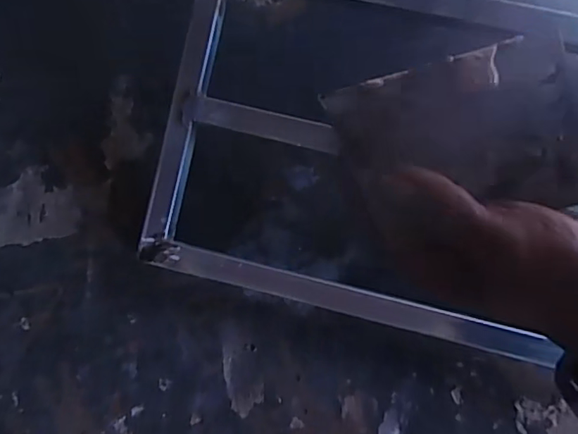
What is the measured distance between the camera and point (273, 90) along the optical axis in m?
0.477

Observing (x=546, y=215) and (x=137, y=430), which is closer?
(x=546, y=215)

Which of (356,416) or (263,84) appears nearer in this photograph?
(356,416)

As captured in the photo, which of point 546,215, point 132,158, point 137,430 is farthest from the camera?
point 132,158

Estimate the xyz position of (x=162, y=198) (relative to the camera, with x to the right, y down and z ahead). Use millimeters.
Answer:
(-97, -14, 396)

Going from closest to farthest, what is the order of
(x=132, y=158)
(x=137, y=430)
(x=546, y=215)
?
(x=546, y=215), (x=137, y=430), (x=132, y=158)

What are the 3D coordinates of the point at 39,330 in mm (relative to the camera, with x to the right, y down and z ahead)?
(-191, 87, 391)

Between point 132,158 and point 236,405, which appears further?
point 132,158

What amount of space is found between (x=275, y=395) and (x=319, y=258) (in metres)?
0.110

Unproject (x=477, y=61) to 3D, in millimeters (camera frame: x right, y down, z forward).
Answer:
(96, -79, 270)

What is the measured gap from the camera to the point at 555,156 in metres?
0.263

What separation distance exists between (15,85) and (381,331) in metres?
0.385

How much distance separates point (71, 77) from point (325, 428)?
37.1cm

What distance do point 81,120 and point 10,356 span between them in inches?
8.06

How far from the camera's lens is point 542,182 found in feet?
0.857

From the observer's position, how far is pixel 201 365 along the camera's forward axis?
0.391 m

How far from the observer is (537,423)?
1.259 ft

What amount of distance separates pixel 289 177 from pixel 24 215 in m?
0.222

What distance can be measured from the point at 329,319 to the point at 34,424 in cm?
22.9

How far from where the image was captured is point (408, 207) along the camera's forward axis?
25.5 centimetres

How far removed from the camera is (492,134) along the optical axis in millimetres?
264

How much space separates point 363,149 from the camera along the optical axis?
269 mm

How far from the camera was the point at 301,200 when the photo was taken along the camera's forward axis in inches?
16.98
